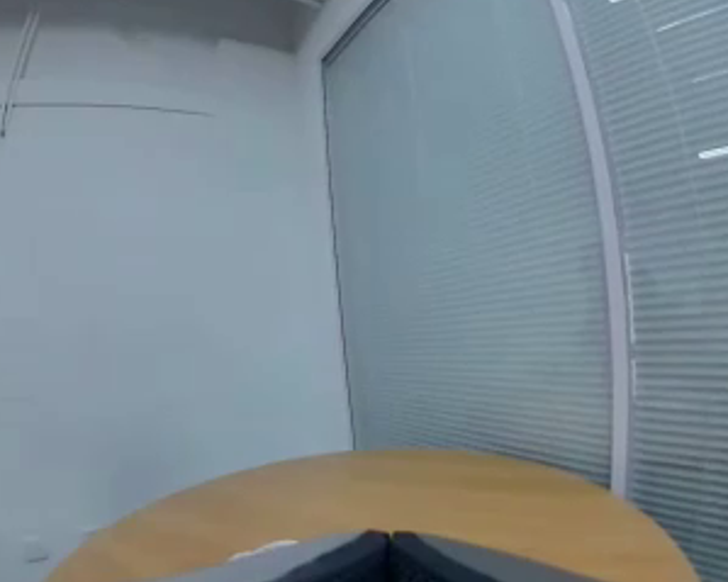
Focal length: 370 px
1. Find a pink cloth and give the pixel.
I can't see the pink cloth here.
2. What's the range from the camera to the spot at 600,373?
26.7 inches
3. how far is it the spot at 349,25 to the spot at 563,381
64.2 inches
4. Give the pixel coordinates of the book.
I can't spot any book.
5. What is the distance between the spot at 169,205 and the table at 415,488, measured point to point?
56.8 inches
